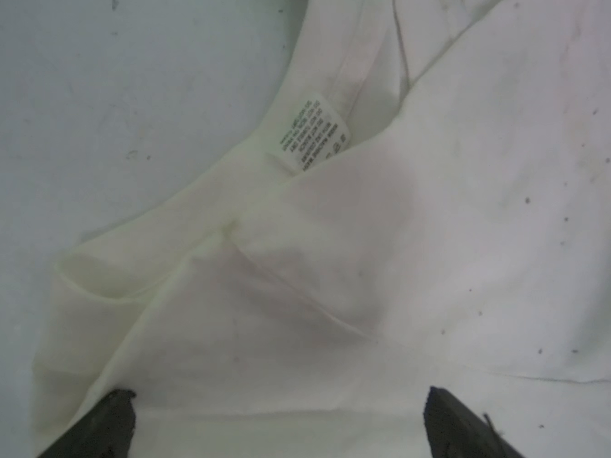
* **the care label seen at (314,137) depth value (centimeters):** 10.9
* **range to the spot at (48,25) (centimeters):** 8.1
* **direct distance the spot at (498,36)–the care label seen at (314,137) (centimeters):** 8.5
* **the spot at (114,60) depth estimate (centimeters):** 8.7
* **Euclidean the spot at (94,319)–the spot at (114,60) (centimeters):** 7.5
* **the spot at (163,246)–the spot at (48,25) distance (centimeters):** 6.8
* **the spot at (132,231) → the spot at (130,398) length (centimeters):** 4.9
